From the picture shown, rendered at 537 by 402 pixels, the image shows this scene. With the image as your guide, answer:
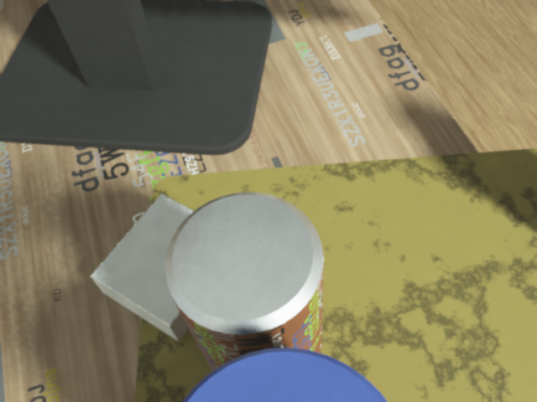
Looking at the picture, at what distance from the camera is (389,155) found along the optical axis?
0.400 metres

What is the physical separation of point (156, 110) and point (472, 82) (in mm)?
1144

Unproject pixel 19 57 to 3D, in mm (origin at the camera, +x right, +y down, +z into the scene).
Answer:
(-213, -123, 473)

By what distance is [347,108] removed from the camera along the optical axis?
1.403 feet

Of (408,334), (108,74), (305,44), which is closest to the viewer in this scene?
(408,334)

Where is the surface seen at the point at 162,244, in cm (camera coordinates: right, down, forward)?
(-6.6, 2.7, 34.2)

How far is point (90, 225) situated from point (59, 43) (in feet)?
0.621

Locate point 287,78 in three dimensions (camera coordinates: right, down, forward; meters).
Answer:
(0.015, -0.100, 0.450)

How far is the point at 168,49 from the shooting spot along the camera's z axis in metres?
0.464

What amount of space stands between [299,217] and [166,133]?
0.209 metres

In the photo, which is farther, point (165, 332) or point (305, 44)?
point (305, 44)

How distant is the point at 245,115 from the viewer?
41.7cm

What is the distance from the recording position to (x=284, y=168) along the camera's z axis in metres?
0.400

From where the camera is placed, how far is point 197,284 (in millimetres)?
220

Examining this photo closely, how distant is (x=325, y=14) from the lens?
0.490 meters

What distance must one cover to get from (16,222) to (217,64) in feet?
0.644

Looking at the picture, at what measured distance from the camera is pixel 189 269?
0.734 feet

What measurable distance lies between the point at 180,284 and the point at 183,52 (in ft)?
0.952

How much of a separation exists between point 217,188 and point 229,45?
139 mm

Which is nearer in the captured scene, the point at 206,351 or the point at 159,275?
the point at 206,351

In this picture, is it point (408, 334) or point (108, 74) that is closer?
point (408, 334)

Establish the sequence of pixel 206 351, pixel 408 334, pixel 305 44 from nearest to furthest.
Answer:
pixel 206 351 → pixel 408 334 → pixel 305 44

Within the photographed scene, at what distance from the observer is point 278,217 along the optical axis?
0.769ft
